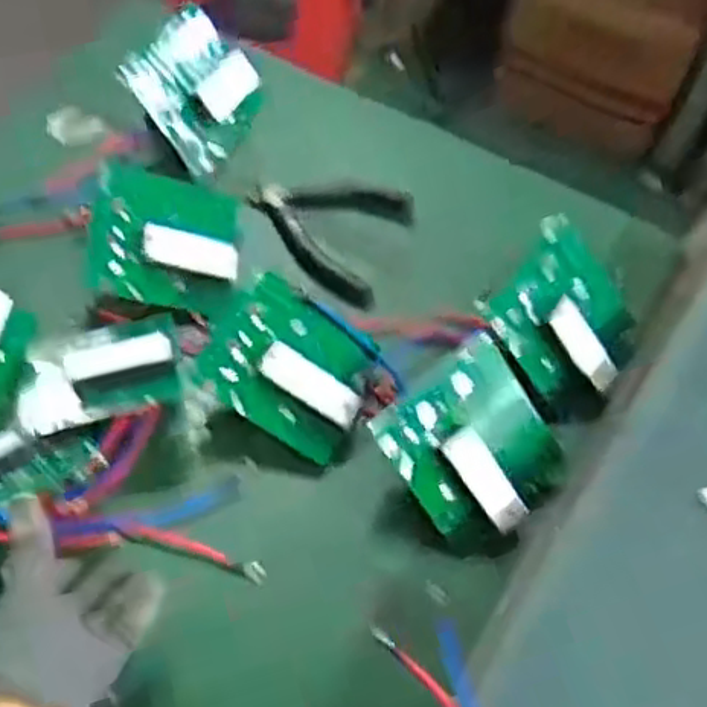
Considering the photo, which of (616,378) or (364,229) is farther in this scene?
(364,229)

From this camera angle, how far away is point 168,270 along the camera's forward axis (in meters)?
0.783

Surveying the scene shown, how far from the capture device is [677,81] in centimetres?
179.1

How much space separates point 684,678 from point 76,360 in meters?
0.531

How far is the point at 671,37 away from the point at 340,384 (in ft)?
4.426

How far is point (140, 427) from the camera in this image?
70.0 centimetres

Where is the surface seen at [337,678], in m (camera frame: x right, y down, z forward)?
(-0.012, 0.240, 0.649)

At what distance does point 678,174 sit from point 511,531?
4.462 ft

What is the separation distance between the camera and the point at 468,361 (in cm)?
69.5

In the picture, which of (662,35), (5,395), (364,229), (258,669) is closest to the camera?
(258,669)

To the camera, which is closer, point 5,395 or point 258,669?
point 258,669

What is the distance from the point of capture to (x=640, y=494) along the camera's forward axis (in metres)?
0.732

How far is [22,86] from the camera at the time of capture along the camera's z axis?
2.311 meters

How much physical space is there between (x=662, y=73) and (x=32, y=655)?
66.08 inches

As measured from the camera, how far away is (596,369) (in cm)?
76.8

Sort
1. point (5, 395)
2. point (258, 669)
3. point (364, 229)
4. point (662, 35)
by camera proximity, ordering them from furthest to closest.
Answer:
1. point (662, 35)
2. point (364, 229)
3. point (5, 395)
4. point (258, 669)

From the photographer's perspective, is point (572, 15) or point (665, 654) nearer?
point (665, 654)

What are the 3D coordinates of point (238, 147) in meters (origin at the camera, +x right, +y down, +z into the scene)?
(-0.116, -0.203, 0.904)

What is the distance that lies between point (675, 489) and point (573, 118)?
1.422 m

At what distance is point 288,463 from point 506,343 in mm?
203

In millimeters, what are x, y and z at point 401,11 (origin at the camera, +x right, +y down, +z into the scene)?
(91, -690, 1909)

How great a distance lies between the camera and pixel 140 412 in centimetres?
70.1

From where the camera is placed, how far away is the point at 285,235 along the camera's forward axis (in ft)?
2.801
